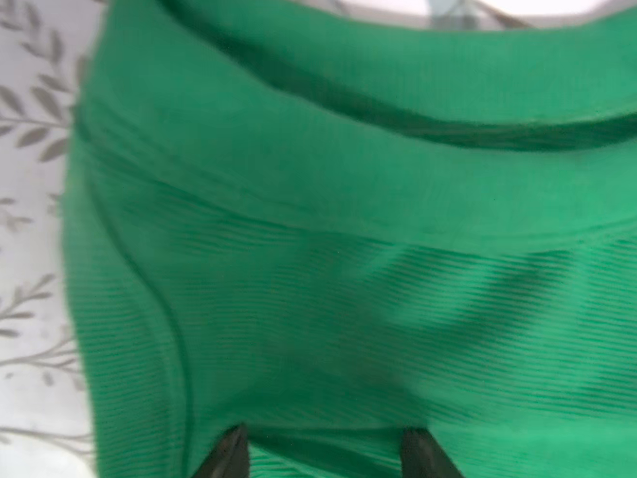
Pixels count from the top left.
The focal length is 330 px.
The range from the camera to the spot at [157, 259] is 8.5 cm.
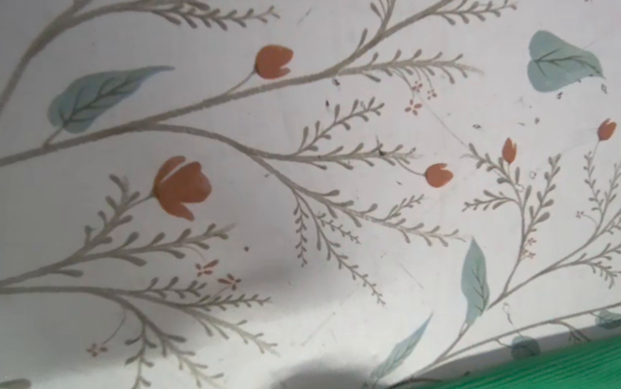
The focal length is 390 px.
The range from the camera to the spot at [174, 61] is 10.7 cm.
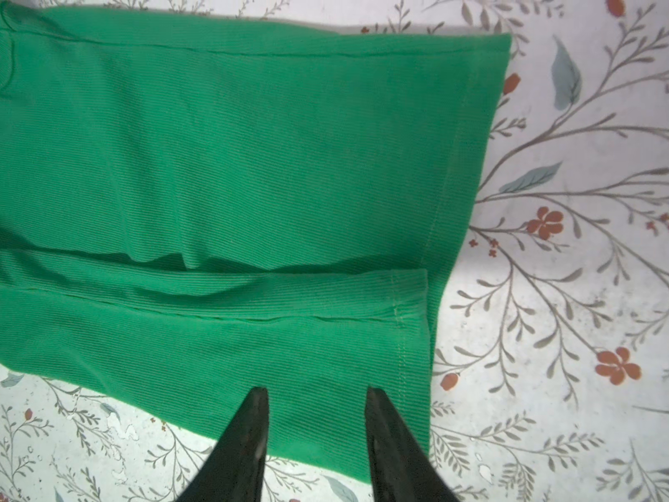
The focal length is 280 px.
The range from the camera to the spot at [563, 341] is 15.5 cm.
